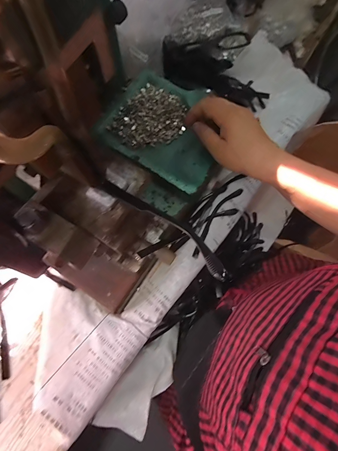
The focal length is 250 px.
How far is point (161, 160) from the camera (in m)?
0.41
